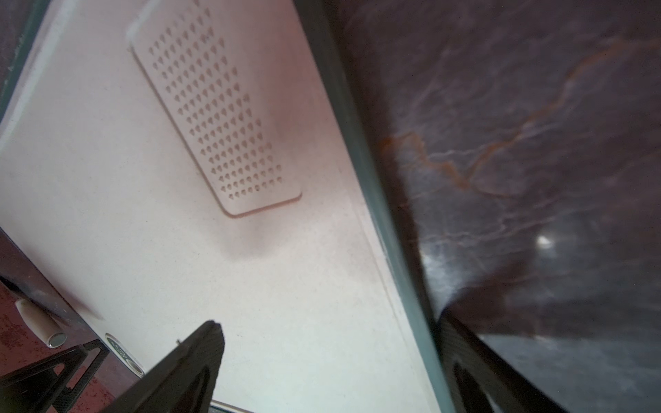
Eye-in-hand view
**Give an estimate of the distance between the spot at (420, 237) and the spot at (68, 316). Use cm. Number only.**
49.4

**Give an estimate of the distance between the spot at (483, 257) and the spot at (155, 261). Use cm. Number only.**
16.9

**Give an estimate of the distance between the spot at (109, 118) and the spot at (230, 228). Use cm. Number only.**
6.9

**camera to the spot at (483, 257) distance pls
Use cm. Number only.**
7.6

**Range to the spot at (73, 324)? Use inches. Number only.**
13.5

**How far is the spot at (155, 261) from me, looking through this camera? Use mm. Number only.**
140

